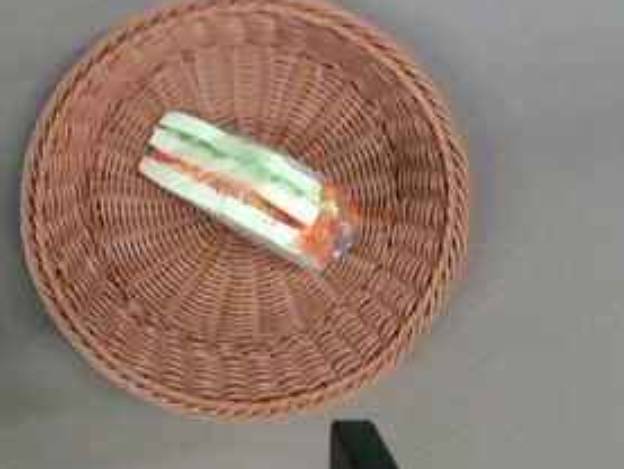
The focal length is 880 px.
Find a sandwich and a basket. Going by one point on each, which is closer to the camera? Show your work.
Sandwich: at (246, 195), depth ≈ 52.6 cm
Basket: at (136, 339), depth ≈ 61.9 cm
Comparison: 52.6 < 61.9
Closer: sandwich
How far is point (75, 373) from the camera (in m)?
0.66
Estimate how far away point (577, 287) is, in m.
0.64
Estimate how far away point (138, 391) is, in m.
0.60
